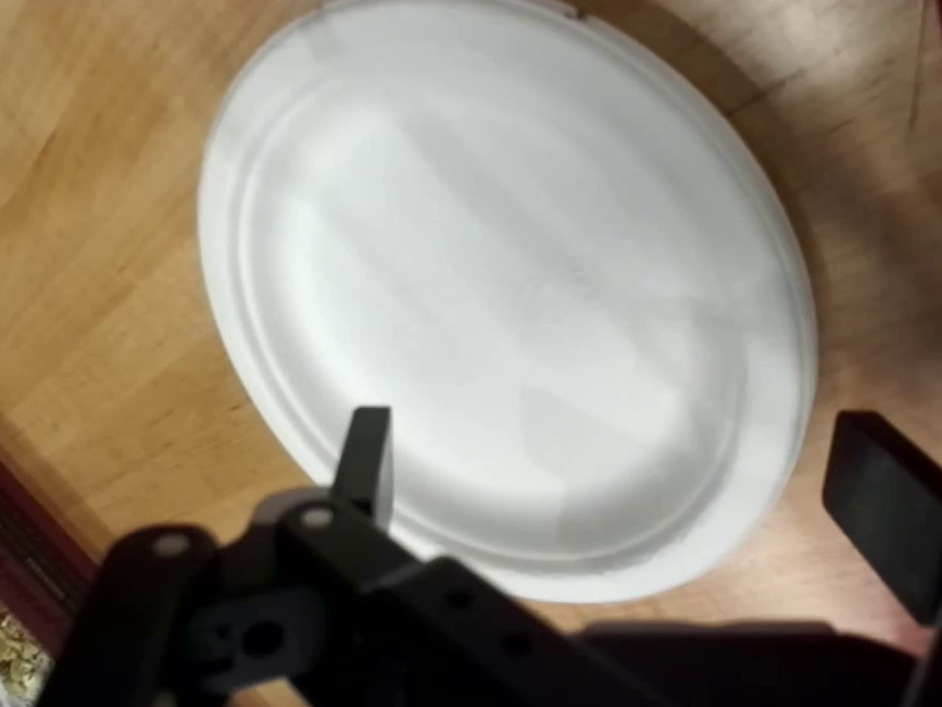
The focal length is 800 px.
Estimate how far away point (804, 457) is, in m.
0.175
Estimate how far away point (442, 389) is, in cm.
20.8
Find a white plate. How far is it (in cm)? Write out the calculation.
Location: (500, 245)
Edge pixels: (229, 91), (786, 478)
Span in pixels = √((786 − 229)² + (478 − 91)²) = 678 px
True span ≈ 14.4 cm
Depth = focal length × true span / span in pixels = 800 × 14.4 / 678 = 17.0 cm
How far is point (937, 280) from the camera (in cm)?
14.4
